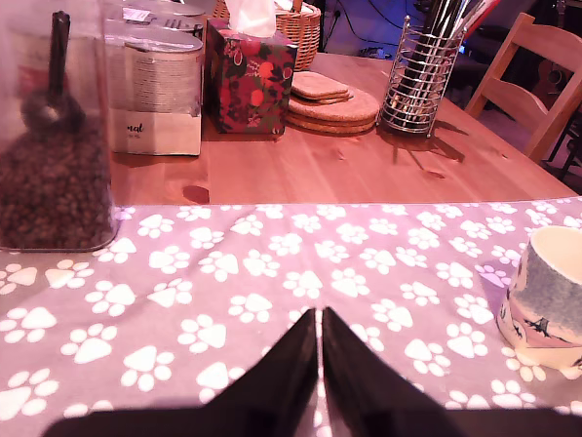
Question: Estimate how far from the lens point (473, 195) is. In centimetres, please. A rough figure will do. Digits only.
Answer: 56

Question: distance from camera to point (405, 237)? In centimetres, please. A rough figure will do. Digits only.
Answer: 45

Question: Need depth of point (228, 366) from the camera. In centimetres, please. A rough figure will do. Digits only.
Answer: 29

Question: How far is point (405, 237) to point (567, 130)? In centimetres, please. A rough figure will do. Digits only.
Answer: 294

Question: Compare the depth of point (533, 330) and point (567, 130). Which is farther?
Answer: point (567, 130)

